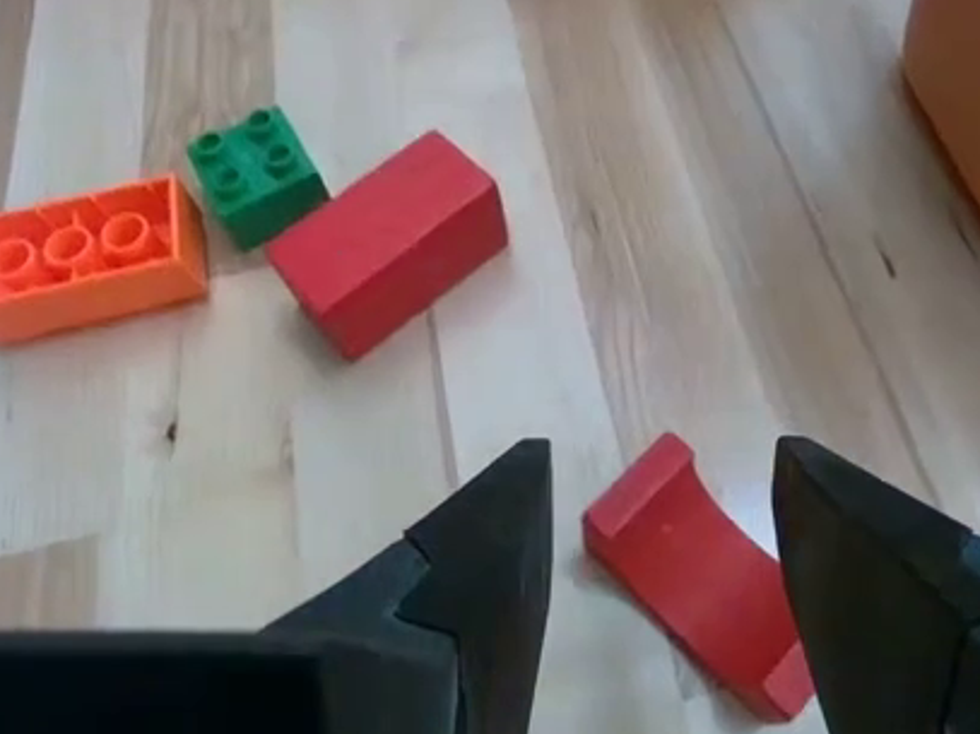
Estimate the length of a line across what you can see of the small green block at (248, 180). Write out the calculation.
Real size ≈ 3.3 cm
Opposite edges: (208, 204), (304, 149)
Apparent size = √((304 - 208)² + (204 - 149)²) = 111 px
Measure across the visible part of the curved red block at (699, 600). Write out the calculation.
Real size ≈ 3.1 cm
Opposite edges: (665, 630), (760, 548)
Apparent size = √((760 - 665)² + (630 - 548)²) = 125 px
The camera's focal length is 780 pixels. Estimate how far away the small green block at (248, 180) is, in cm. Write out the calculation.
Depth = focal length × real size / apparent size = 780 × 3.3 / 111 = 23.2 cm
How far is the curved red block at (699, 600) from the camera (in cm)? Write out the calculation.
Depth = focal length × real size / apparent size = 780 × 3.1 / 125 = 19.3 cm
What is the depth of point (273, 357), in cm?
22.6
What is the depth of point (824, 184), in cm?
25.0
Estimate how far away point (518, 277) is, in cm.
23.7
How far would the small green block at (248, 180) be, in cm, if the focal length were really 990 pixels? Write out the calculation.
Depth = focal length × real size / apparent size = 990 × 3.3 / 111 = 29.4 cm
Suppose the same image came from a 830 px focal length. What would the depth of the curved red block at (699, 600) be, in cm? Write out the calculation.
Depth = focal length × real size / apparent size = 830 × 3.1 / 125 = 20.6 cm
